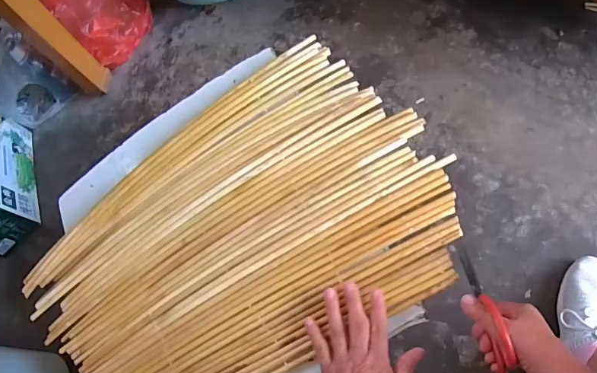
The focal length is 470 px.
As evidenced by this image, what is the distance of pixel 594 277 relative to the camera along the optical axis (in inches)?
23.91

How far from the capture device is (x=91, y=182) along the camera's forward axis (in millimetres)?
671

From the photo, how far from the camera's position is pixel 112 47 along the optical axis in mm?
1008

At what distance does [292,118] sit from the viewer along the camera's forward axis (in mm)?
593

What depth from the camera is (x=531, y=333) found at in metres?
0.378

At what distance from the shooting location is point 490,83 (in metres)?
0.812

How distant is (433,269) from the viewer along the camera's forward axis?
49.2 cm

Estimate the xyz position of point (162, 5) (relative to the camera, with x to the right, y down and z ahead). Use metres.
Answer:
(-0.362, -0.453, 1.080)

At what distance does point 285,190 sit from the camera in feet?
1.856

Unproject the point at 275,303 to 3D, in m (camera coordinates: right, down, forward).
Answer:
(-0.029, 0.130, 0.520)

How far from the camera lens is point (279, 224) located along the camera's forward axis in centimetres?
55.3

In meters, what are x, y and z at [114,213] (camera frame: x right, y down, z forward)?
(-0.258, 0.025, 0.614)
